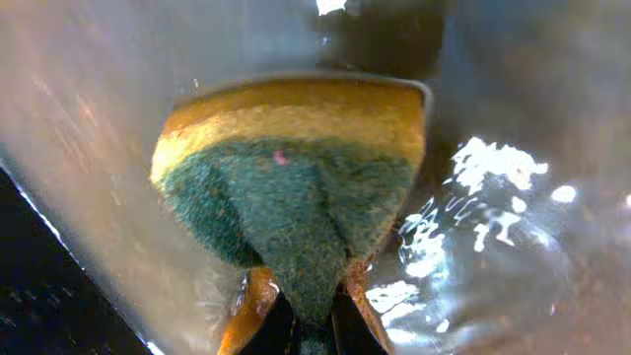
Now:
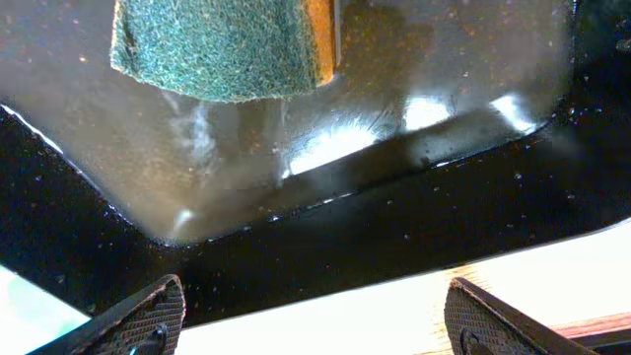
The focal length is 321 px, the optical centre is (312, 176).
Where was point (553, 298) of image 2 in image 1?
out of view
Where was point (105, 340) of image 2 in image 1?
on the gripper
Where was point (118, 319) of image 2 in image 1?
on the gripper
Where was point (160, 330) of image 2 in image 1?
on the gripper
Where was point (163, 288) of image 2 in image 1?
on the gripper
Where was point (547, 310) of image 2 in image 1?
out of view
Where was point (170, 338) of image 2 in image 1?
on the gripper
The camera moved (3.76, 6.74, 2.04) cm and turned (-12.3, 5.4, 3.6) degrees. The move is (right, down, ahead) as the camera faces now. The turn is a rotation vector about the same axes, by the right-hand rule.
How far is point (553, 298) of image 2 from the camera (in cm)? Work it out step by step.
Match in image 1: out of view, so can't triangulate
Estimated depth: about 17.1 cm
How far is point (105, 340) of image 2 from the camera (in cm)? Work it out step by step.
Match in image 1: it moves with the camera, so can't triangulate
Estimated depth: about 6.1 cm
